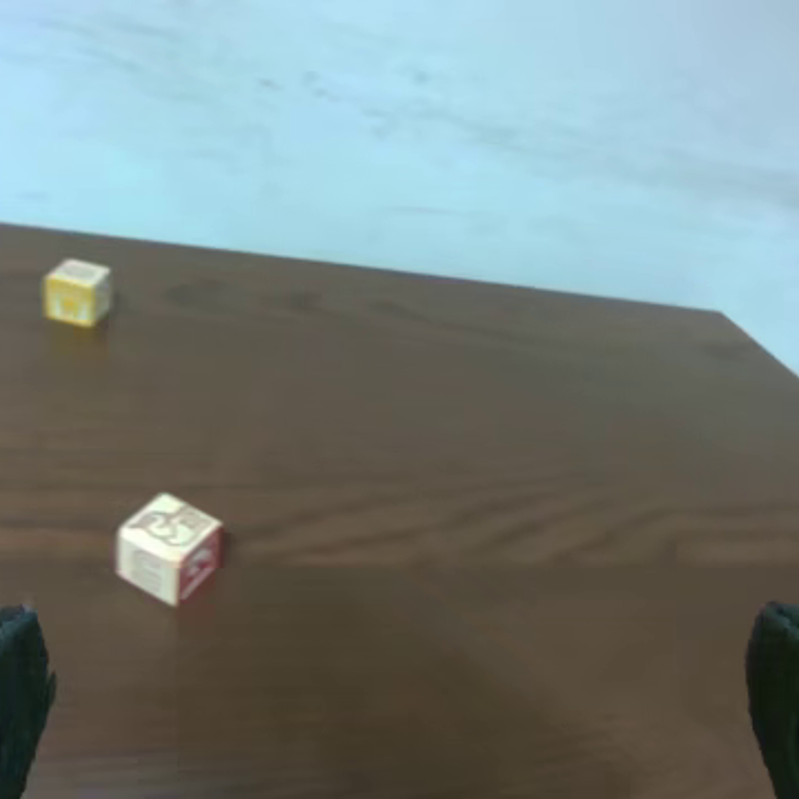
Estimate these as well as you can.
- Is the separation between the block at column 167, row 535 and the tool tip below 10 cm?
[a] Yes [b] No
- b
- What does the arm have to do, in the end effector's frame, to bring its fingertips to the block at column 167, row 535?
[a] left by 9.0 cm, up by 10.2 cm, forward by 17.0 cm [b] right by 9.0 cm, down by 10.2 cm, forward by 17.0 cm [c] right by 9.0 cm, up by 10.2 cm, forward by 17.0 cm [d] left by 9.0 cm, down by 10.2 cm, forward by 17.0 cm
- d
